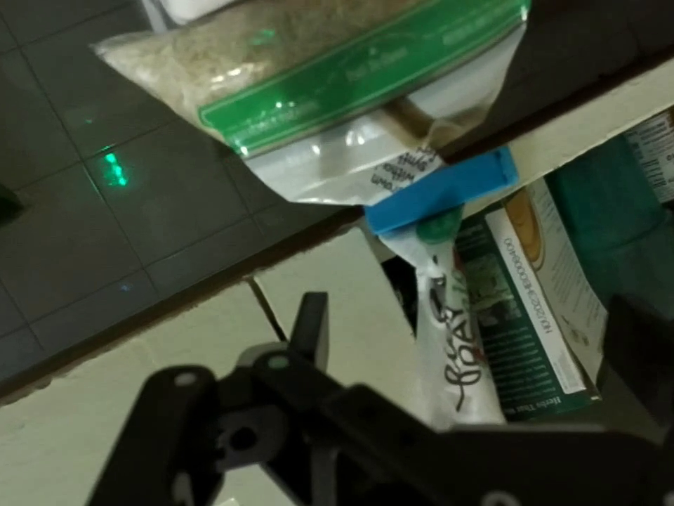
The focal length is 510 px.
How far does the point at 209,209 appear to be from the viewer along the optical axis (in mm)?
494

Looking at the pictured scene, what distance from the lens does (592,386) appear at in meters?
0.24

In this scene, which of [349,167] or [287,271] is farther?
[287,271]

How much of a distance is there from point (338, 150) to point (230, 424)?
0.287 ft

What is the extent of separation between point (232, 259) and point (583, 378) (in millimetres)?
342

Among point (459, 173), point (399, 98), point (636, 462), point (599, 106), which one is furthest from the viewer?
point (599, 106)

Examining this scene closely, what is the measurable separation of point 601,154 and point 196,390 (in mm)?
337

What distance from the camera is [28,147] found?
469mm

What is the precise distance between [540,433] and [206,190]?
441mm

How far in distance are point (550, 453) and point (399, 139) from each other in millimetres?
99

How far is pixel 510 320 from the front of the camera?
248 millimetres

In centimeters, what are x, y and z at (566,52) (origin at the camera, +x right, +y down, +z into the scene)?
(24.3, -21.3, 53.4)

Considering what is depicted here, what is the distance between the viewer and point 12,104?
1.527 feet

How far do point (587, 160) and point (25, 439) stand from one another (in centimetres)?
35.3

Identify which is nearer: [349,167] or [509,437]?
[509,437]

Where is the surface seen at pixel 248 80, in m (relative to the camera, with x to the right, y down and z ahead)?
(-0.025, -0.050, 0.152)

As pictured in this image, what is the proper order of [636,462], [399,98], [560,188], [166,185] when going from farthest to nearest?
[166,185] > [560,188] > [399,98] > [636,462]

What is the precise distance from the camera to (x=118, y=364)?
0.19 metres

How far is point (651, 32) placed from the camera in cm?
54.2

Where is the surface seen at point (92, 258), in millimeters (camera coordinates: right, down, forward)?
(-221, 5, 481)

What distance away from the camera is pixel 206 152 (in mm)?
491

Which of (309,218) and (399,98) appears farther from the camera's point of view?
(309,218)

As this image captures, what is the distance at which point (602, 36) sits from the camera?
21.18 inches
